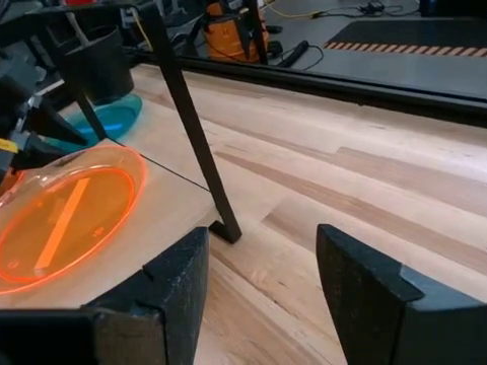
I need the distance from the fingertips to the orange plate near <54, 219>.
Approximately 8.9 inches
